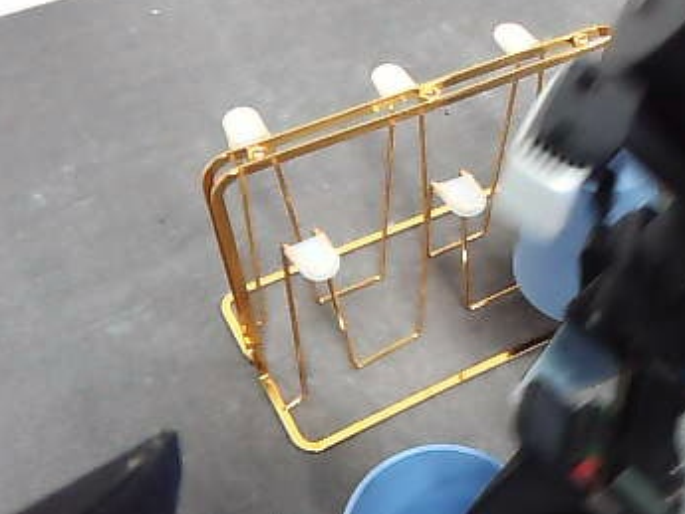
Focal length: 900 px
The range from the camera to point (660, 98) is 248 mm.
The range from the camera to point (618, 46) is 262 mm.
The range from the camera to point (336, 161) is 663 mm.
The range from the camera to point (199, 74) is 732 mm.
The range from the camera to point (20, 308) is 594 mm.
